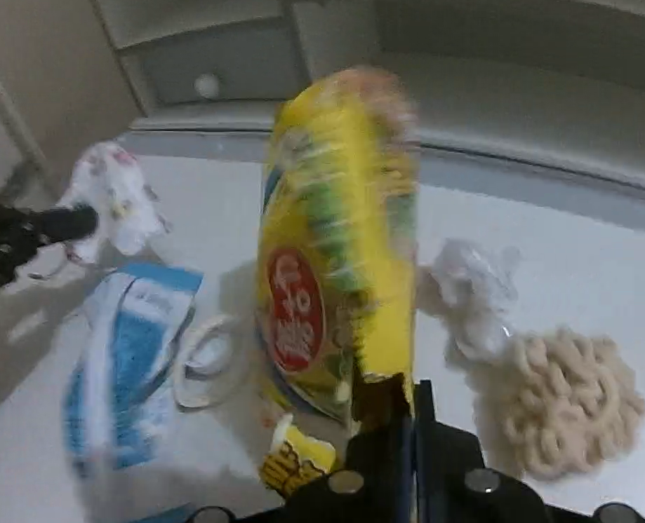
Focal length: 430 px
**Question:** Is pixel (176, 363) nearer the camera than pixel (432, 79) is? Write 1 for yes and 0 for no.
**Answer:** 1

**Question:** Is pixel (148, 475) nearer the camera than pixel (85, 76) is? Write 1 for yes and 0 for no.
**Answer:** 1

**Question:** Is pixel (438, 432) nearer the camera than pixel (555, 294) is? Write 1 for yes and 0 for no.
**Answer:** 1

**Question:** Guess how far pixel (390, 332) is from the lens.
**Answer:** Approximately 10.7 centimeters.

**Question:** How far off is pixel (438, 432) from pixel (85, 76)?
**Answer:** Approximately 93.7 centimeters.

